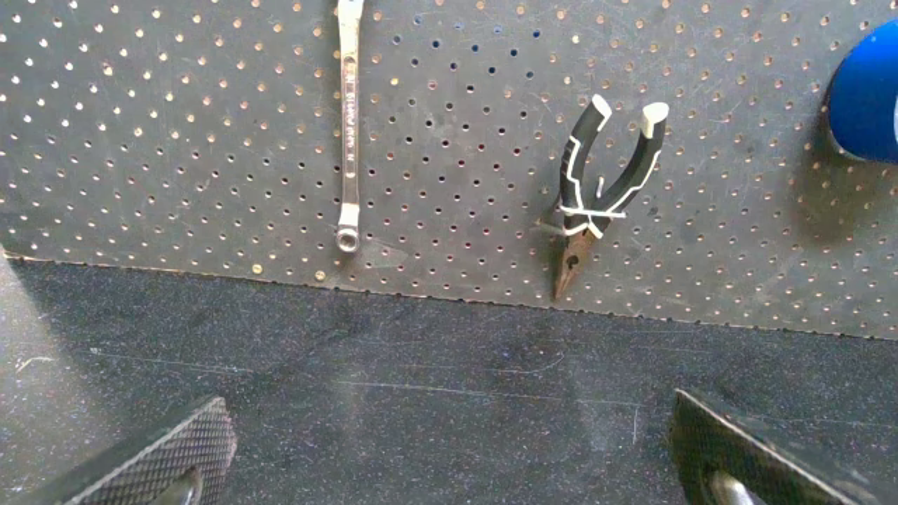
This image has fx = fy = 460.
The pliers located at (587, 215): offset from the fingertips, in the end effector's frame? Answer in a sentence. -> In the end effector's own frame, reaching the pliers located at (587, 215) takes a move of 0.087 metres to the right, 0.042 metres down and 0.226 metres forward.
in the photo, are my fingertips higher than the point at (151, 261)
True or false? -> False.
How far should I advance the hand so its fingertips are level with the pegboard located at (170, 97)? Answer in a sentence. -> Depth-wise, along the approach, the pegboard located at (170, 97) lies in front of the fingers by 0.244 metres.
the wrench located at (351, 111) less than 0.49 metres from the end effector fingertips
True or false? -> True
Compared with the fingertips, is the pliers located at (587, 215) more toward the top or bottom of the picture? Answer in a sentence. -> The pliers located at (587, 215) is closer to the top edge than the fingertips.
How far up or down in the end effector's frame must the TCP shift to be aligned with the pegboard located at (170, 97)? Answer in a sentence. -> The gripper's vertical error to the pegboard located at (170, 97), expressed in its own frame, is 0.032 metres up.
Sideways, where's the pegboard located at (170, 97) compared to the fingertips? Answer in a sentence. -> For the fingers to line up with the pegboard located at (170, 97), the hand should shift 0.202 metres to the left.
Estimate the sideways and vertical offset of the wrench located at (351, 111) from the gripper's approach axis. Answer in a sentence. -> The sideways and vertical offset from the gripper's axis to the wrench located at (351, 111) is 0.074 metres to the left and 0.024 metres up.
